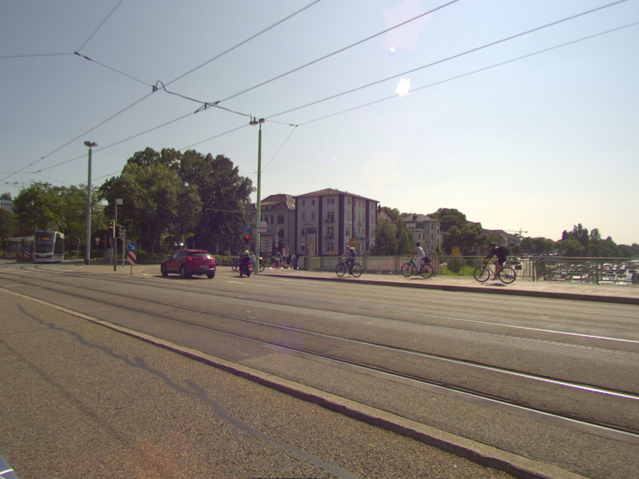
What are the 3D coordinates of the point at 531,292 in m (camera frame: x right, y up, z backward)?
(7.37, -1.80, -14.57)

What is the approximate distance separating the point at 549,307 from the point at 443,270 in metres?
8.68

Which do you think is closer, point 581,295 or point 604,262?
point 581,295

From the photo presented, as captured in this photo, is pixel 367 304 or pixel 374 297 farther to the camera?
pixel 374 297

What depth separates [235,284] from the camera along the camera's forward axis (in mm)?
16939

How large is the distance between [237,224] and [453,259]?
56822mm

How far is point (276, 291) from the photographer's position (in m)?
13.2

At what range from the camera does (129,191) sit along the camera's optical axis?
160 feet

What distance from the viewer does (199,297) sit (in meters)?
11.2

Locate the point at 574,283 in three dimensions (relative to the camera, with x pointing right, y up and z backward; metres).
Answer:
(10.32, -1.72, -17.13)

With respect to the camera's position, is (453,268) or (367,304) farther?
(453,268)

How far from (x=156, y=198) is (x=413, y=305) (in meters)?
47.4

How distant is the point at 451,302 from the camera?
11.4 metres

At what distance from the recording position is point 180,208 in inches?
2111

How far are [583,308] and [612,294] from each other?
301cm

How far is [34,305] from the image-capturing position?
9.42 meters

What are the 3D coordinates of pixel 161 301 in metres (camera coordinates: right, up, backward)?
(-4.19, -1.61, -10.24)

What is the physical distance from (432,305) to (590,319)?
347 centimetres

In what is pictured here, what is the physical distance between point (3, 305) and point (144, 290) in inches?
159

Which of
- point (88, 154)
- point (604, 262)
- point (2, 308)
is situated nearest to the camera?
point (2, 308)

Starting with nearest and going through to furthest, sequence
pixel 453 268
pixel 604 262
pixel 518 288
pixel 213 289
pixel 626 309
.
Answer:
1. pixel 626 309
2. pixel 213 289
3. pixel 518 288
4. pixel 604 262
5. pixel 453 268

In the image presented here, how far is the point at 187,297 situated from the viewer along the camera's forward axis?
11183 mm

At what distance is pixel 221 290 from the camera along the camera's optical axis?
45.5 feet
